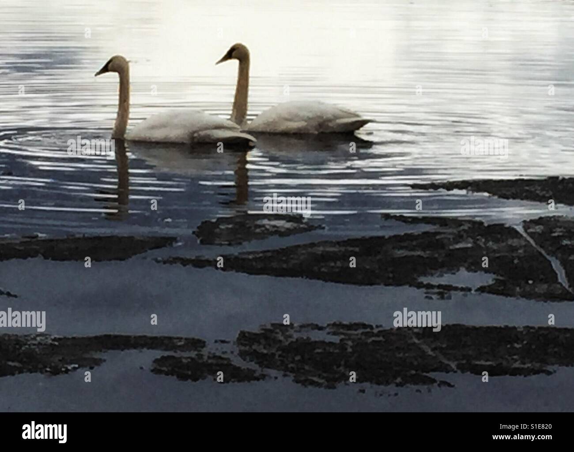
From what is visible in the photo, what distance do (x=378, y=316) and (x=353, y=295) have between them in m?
0.57

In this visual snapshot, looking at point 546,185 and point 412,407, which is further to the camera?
point 546,185

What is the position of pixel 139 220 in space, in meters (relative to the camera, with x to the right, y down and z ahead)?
(-1.39, -0.05, 13.18)

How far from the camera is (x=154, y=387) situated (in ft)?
28.8

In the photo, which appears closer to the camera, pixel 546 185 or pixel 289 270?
pixel 289 270

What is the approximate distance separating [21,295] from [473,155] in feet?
27.0

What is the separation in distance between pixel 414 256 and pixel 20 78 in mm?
16746

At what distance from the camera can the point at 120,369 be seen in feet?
29.9

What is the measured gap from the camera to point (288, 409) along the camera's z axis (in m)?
8.45

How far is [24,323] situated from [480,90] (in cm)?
1739

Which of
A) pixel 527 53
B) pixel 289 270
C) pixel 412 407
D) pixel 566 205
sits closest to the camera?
pixel 412 407

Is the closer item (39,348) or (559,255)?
(39,348)

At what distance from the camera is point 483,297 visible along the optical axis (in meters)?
10.7

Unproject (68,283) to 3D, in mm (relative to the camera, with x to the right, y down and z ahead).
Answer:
(-1730, 454, 11016)

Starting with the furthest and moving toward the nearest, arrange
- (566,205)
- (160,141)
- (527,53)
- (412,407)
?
(527,53), (160,141), (566,205), (412,407)

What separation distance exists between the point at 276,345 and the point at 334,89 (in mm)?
17063

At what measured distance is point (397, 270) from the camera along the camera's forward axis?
11.4 m

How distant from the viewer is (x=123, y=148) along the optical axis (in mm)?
17875

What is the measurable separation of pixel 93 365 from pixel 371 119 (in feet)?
39.2

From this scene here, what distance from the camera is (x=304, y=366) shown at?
9172 millimetres

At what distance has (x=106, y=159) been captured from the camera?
55.4 ft

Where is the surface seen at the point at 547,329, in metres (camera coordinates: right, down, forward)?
(1.86, 0.74, 9.97)

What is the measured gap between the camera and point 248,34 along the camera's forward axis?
1670 inches
